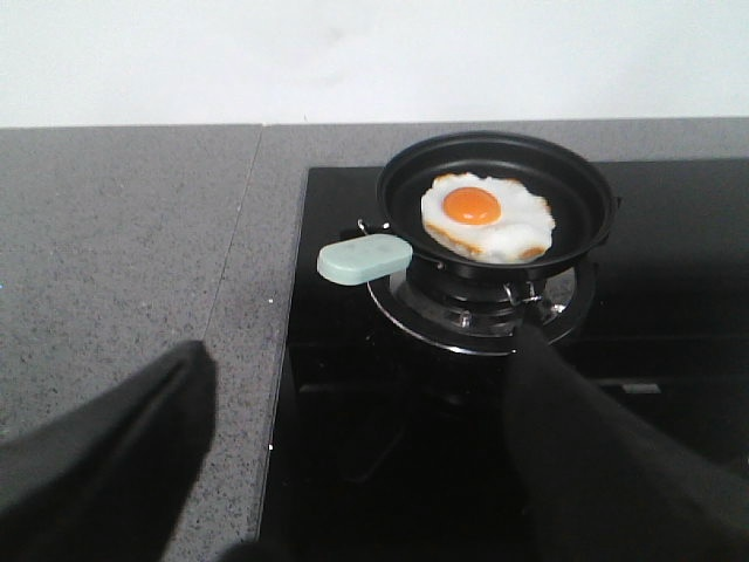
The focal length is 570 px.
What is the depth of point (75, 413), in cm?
8.2
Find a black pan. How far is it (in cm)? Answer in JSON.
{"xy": [586, 199], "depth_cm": 40.8}
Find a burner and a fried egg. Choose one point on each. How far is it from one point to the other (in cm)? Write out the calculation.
Burner: at (474, 316), depth ≈ 40.6 cm
Fried egg: at (483, 218), depth ≈ 39.5 cm
Gap in the image plane ≈ 6.9 cm
Depth gap = 40.6 - 39.5 = 1.1 cm
Total distance = √(gap in the image plane² + depth gap²) = √(6.9² + 1.1²) = 7.0 cm
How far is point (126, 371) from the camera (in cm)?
39.4
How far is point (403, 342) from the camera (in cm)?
40.7
